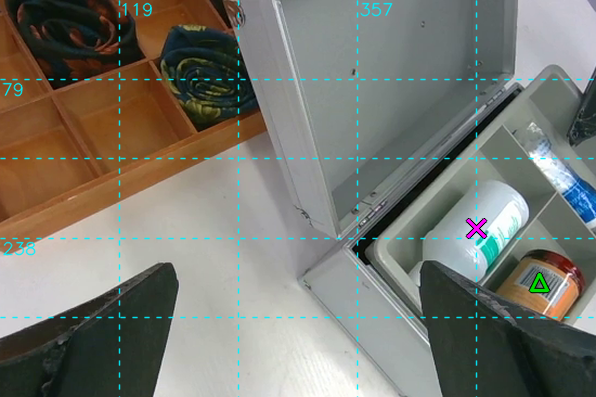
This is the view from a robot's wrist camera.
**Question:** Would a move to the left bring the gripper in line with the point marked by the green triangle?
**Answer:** No.

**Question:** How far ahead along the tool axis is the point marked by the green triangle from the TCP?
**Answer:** ~0.064 meters.

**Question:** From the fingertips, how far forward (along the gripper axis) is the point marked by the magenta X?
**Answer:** ~0.087 meters.

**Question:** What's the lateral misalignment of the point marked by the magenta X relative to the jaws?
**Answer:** Right 0.116 meters.

